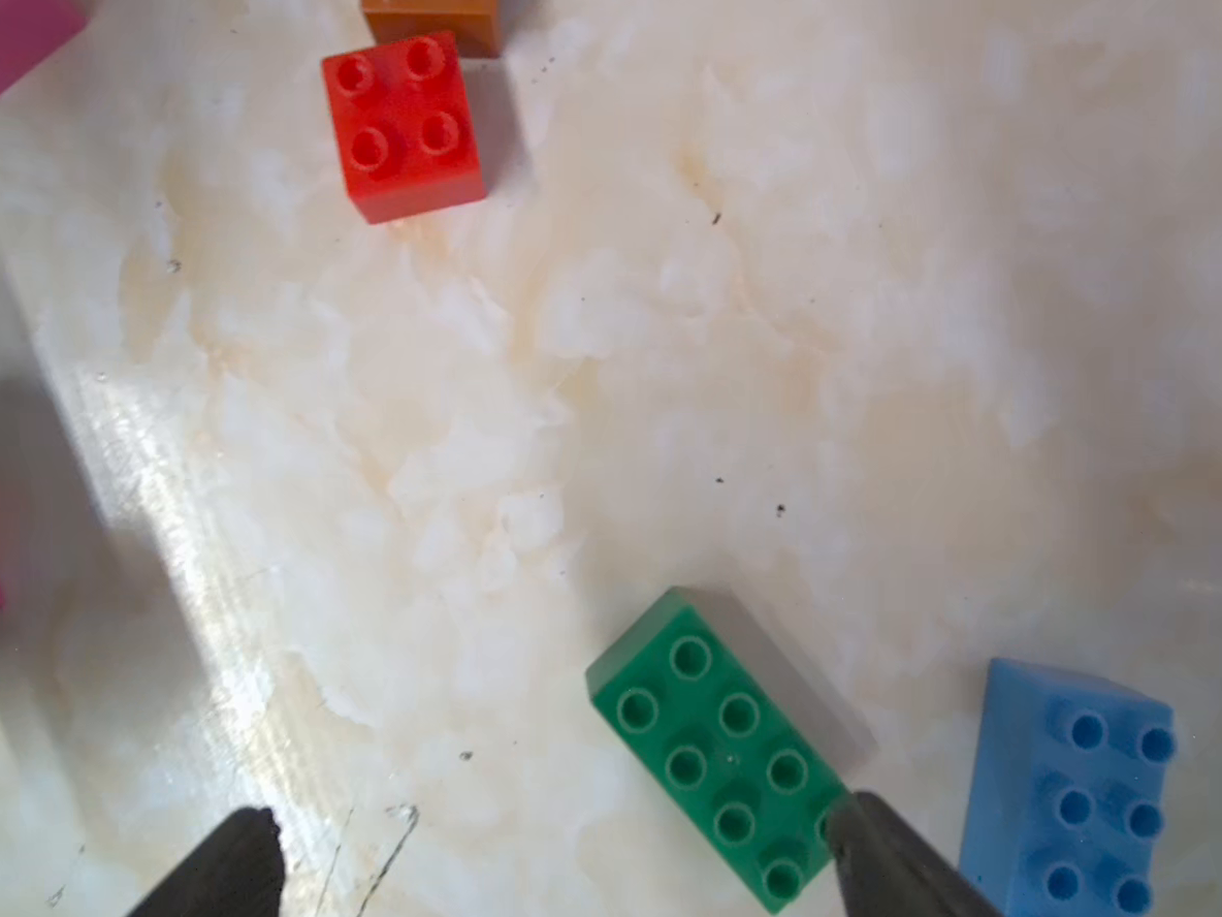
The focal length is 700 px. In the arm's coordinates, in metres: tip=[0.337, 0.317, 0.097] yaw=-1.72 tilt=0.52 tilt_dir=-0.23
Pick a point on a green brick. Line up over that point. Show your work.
Green brick: pixel (674, 692)
Going straight down, the gripper lands at: (551, 685)
Offset right in the picture ≈ 0.028 m
Offset up in the picture ≈ 0.003 m
Picture right, in the arm's axes = (cos(yaw), sin(yaw)) = (cos(-1.72), sin(-1.72)) = (-0.149, -0.989)
Picture up, in the arm's axes = (-sin(yaw), cos(yaw)) = (0.989, -0.149)
Move = offset right × picture right + offset up × picture up = 0.028 × (-0.149, -0.989) + 0.003 × (0.989, -0.149) = (-0.001, -0.028) m
New position = tip + move = (0.337, 0.317) + (-0.001, -0.028) = (0.336, 0.289) m
Length of the move = √((-0.001)² + (-0.028)²) = 0.028 m
Lined up before the move (within 0.02 m)? 0.028 ≥ 0.02, so no
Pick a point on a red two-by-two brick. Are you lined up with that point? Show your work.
Red two-by-two brick: pixel (398, 102)
Going straight down, the gripper lands at: (551, 685)
Offset right in the picture ≈ -0.037 m
Offset up in the picture ≈ 0.131 m
Picture right, in the arm's axes = (cos(yaw), sin(yaw)) = (cos(-1.72), sin(-1.72)) = (-0.149, -0.989)
Picture up, in the arm's axes = (-sin(yaw), cos(yaw)) = (0.989, -0.149)
Move = offset right × picture right + offset up × picture up = -0.037 × (-0.149, -0.989) + 0.131 × (0.989, -0.149) = (0.135, 0.017) m
New position = tip + move = (0.337, 0.317) + (0.135, 0.017) = (0.472, 0.334) m
Length of the move = √(0.135² + 0.017²) = 0.136 m
Lined up (within 0.02 m)? 0.136 ≥ 0.02, so no
